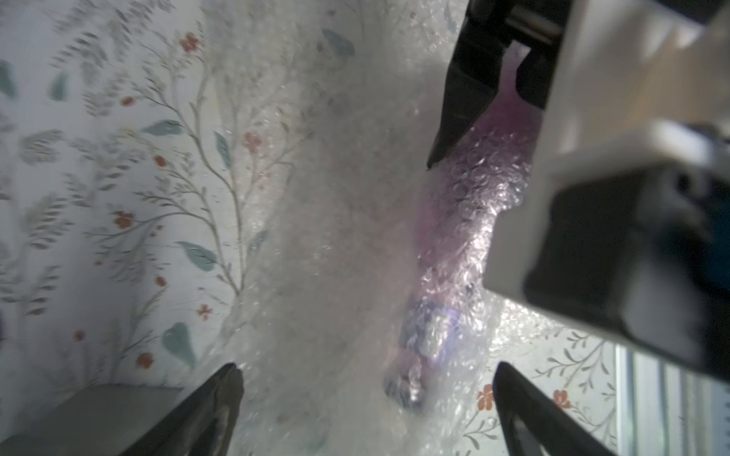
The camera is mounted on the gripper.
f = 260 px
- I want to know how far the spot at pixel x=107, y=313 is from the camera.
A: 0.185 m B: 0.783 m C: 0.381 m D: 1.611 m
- A
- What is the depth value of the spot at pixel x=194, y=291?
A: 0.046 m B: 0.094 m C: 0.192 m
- C
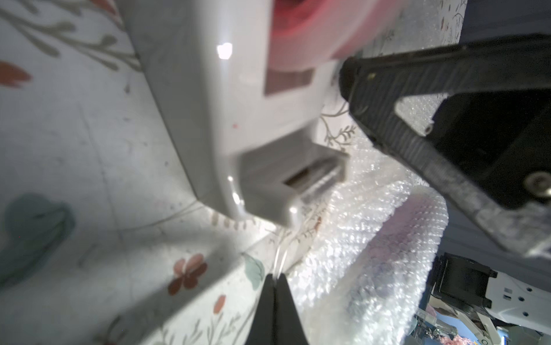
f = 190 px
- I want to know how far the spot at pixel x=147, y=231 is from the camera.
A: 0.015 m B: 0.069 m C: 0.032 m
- B
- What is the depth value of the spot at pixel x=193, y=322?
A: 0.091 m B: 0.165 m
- A
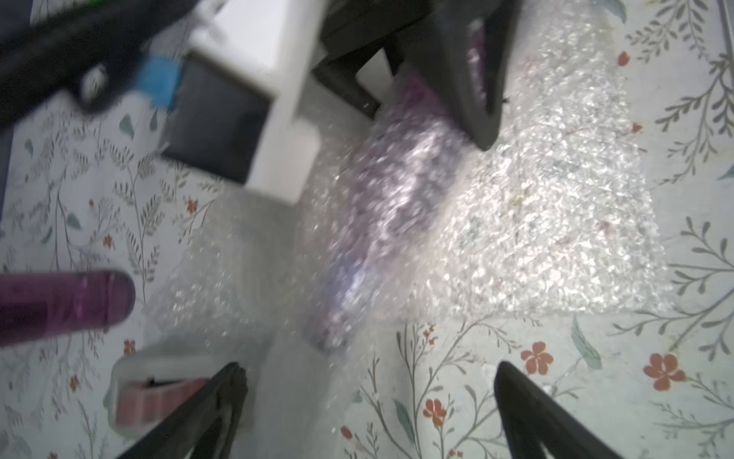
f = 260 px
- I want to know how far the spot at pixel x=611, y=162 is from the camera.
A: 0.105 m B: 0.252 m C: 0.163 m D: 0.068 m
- C
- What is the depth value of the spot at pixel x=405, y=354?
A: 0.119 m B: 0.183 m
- B
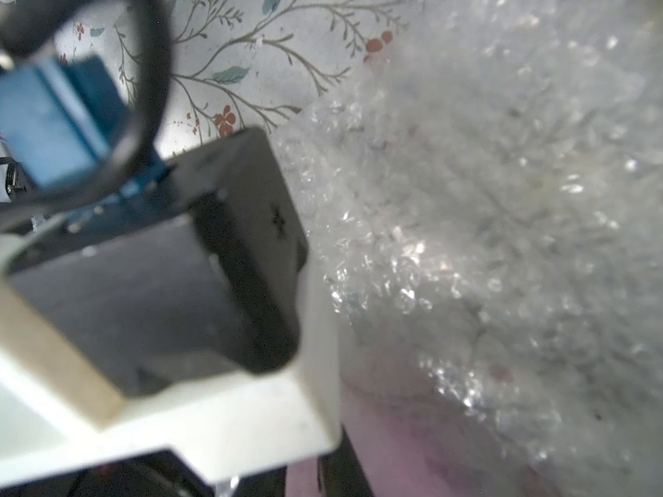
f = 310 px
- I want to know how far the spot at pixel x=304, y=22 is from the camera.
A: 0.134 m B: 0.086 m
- A
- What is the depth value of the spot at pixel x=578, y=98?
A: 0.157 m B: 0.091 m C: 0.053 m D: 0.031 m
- B
